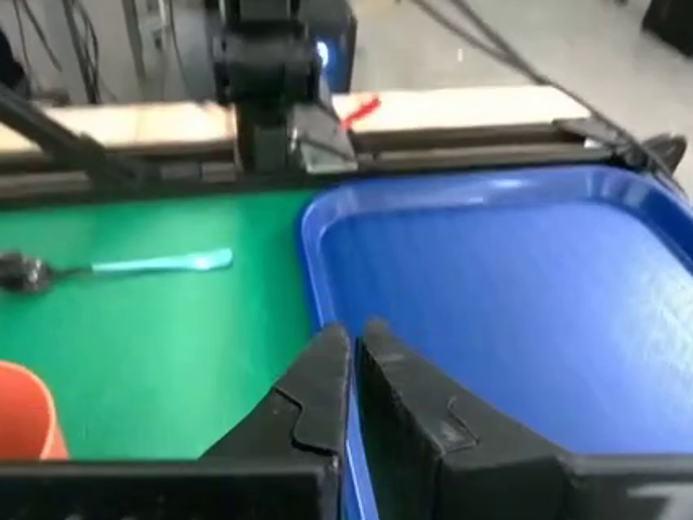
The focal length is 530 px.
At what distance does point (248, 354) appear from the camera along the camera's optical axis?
0.367m

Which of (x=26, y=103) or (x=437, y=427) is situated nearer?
(x=437, y=427)

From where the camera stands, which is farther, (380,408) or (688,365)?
(688,365)

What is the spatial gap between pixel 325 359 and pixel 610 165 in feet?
1.863

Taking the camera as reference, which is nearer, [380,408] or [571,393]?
[380,408]

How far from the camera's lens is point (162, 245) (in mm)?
446

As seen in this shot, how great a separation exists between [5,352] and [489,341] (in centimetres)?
34.0

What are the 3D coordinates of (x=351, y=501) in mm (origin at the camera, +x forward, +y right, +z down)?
(280, 2, 127)

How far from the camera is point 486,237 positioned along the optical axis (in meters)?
0.468

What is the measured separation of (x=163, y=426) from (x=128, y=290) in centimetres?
12.8

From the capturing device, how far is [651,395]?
0.361 metres

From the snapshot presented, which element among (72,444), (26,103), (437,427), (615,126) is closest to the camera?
(437,427)

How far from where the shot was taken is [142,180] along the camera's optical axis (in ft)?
1.596

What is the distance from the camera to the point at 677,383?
370 mm

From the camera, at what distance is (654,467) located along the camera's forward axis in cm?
3.7

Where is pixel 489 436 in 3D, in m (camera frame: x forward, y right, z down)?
(0.064, 0.017, 0.021)

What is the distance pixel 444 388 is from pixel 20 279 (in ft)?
1.308

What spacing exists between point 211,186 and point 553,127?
384mm

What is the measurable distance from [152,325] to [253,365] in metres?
0.086

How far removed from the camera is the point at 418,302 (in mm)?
407

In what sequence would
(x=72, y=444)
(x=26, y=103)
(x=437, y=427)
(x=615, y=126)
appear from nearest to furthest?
(x=437, y=427) → (x=72, y=444) → (x=26, y=103) → (x=615, y=126)

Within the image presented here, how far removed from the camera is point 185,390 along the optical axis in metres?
0.342

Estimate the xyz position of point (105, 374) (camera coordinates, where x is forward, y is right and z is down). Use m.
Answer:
(0.347, -0.163, 0.077)
